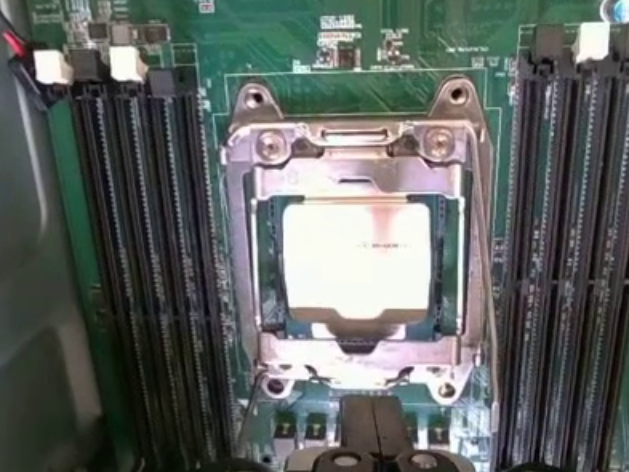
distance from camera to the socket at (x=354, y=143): 174 millimetres
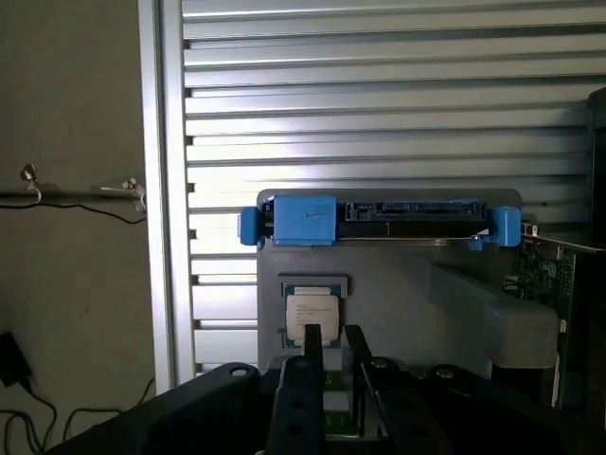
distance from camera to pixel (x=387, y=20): 300 millimetres
